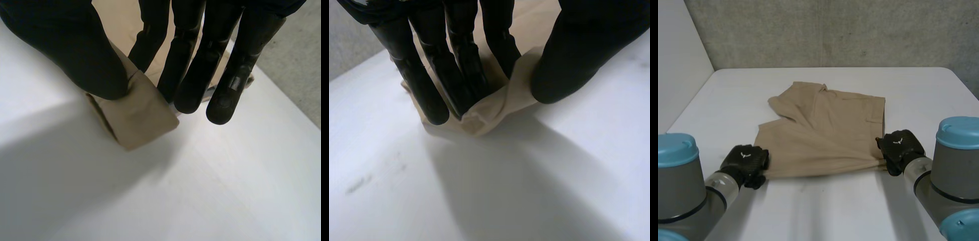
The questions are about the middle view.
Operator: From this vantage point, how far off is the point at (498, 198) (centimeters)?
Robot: 13 centimeters.
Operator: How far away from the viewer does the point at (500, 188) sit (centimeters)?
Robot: 14 centimeters.
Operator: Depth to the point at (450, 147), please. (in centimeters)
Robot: 18 centimeters.
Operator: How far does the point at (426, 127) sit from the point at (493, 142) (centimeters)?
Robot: 9 centimeters.
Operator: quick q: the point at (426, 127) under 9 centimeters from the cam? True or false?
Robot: False.
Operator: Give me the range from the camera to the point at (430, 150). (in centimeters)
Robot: 18 centimeters.
